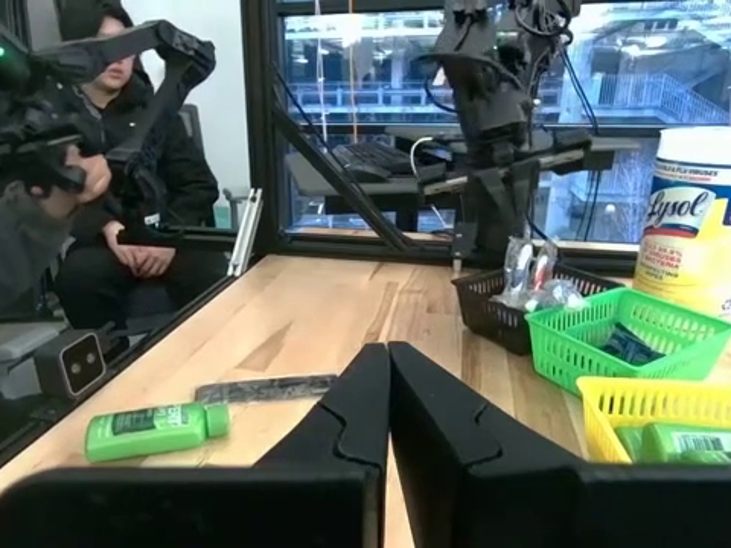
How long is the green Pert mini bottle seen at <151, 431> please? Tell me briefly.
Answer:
close to 10 cm
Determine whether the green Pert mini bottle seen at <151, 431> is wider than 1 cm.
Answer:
yes
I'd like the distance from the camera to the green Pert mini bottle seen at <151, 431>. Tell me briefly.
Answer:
Depth: 36 cm.
